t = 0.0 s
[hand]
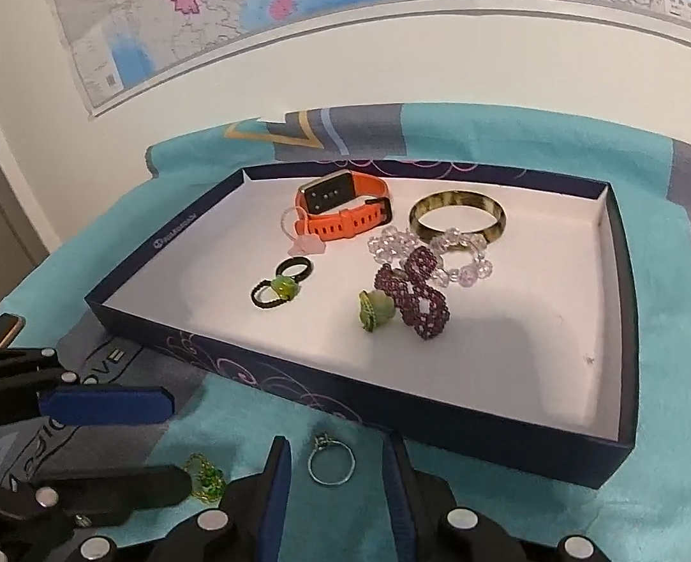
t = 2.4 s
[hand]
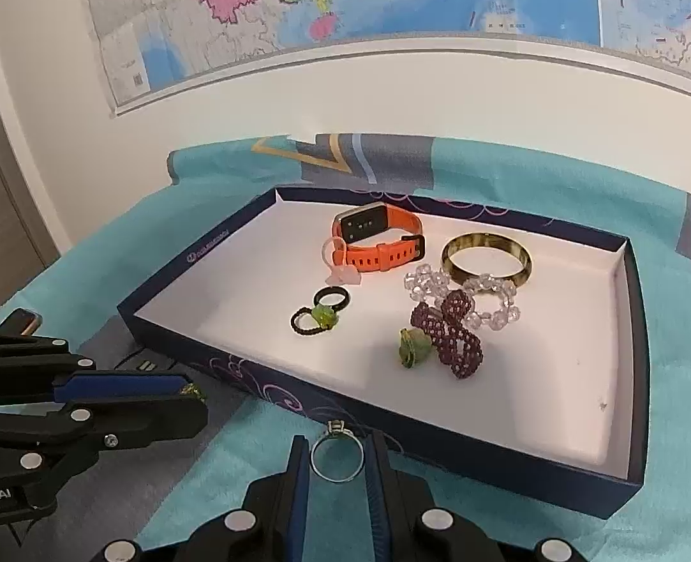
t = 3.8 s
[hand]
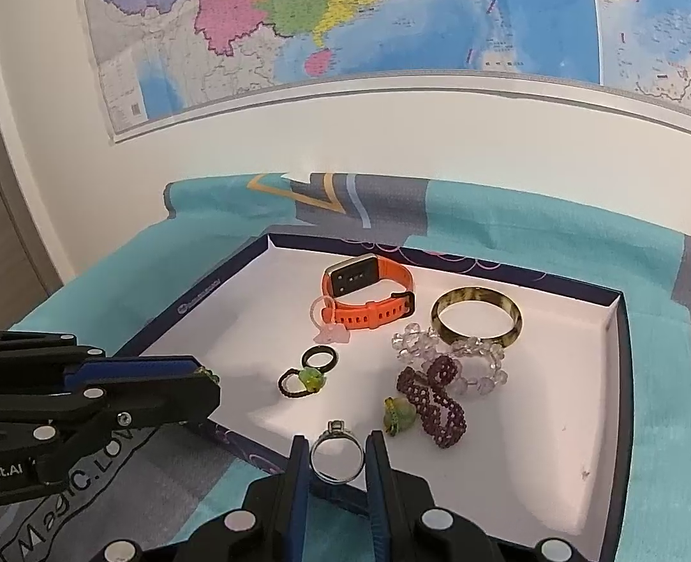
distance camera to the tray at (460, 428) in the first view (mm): 114
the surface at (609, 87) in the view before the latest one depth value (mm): 256
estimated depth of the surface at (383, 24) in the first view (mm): 320
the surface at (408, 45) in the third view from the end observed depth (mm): 324
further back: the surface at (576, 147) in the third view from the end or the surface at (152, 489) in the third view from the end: surface at (576, 147) in the third view from the end
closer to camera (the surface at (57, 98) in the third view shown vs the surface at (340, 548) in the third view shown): surface at (340, 548) in the third view shown
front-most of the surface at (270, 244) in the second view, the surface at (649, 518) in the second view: surface at (649, 518) in the second view
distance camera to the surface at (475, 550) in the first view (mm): 59
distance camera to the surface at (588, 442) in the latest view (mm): 161
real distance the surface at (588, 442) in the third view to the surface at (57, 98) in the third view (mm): 1111
